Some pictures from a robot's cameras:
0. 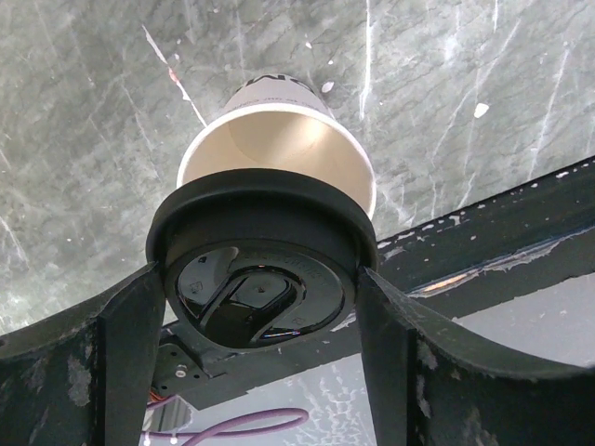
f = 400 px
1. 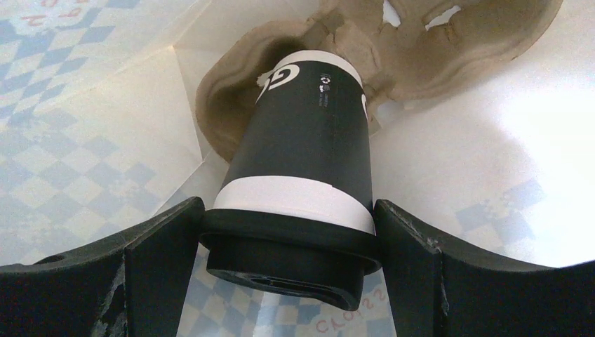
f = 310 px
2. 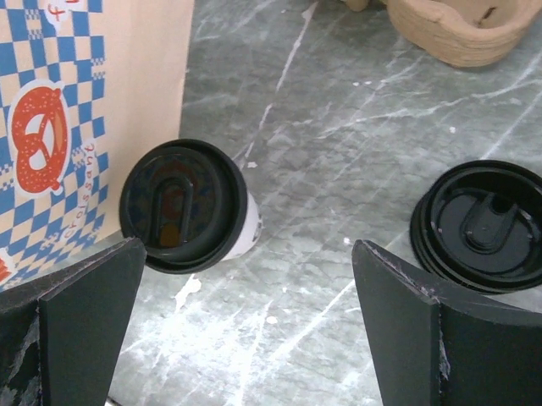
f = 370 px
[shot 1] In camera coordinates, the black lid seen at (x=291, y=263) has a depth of 11.1 cm.
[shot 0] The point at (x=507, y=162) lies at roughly 30.1 cm from the camera.
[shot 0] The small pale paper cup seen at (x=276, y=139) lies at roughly 26.6 cm from the camera.
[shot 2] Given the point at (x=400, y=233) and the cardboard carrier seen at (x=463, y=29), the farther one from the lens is the point at (x=400, y=233).
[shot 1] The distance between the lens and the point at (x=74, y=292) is 6.3 cm.
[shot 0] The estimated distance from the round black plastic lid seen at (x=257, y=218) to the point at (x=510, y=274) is 30.8 cm.
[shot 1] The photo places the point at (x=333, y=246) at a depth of 10.9 cm.
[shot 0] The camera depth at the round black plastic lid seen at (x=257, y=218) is 12.3 cm.
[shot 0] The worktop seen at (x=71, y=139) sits 27.0 cm from the camera.
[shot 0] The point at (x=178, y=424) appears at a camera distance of 45.7 cm.
